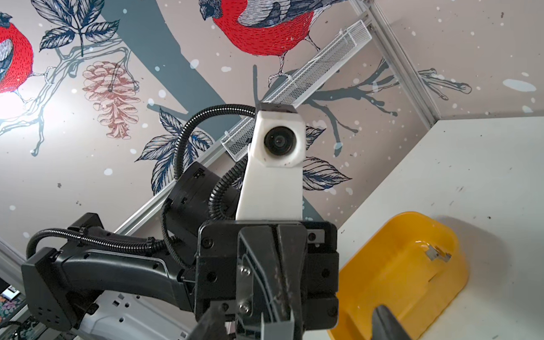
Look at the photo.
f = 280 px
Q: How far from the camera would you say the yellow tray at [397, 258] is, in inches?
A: Around 21.0 inches
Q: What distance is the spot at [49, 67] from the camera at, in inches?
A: Around 25.6 inches
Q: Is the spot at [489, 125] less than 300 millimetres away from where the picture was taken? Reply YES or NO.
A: NO
